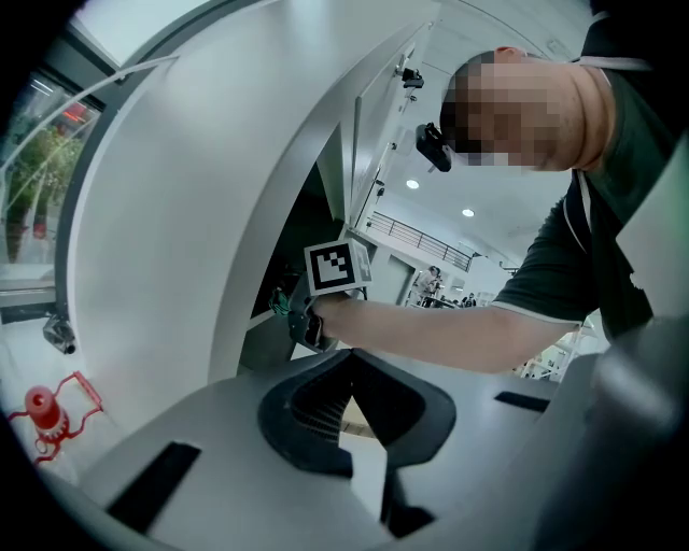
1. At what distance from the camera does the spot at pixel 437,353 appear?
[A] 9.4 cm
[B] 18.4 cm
B
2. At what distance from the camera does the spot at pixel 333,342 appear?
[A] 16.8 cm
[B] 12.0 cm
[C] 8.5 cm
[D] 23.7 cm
D
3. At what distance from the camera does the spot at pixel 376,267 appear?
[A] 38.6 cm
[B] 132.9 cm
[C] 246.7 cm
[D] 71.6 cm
A
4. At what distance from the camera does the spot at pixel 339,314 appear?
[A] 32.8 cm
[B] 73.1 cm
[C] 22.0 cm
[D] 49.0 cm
C
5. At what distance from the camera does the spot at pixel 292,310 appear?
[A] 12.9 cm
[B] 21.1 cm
B
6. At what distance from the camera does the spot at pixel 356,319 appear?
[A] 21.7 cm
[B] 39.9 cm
A
